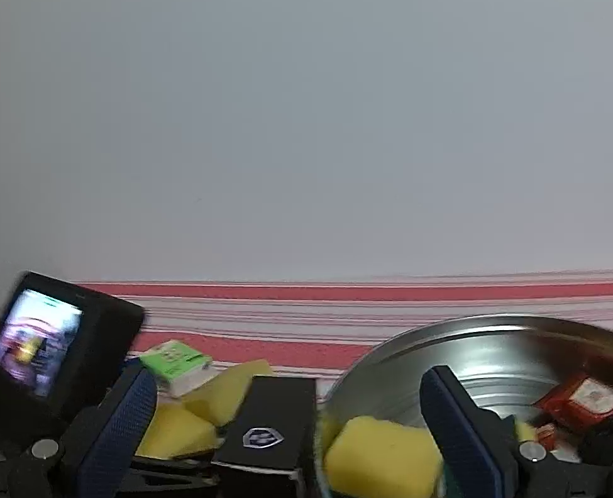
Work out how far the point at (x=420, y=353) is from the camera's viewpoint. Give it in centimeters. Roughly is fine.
Estimated at 29 centimeters.
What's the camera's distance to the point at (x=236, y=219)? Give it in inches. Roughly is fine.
Approximately 25 inches.
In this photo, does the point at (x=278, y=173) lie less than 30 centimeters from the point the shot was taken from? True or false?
False
